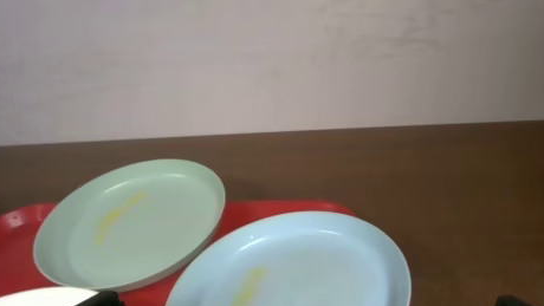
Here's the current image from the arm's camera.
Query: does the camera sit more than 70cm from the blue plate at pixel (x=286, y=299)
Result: no
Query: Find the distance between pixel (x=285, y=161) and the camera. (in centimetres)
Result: 54.6cm
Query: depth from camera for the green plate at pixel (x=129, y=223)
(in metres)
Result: 0.425m
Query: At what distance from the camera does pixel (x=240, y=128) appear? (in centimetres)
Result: 65.0cm
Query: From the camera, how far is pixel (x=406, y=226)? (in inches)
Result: 15.2in
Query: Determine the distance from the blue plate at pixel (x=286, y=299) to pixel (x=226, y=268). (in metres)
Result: 0.067m
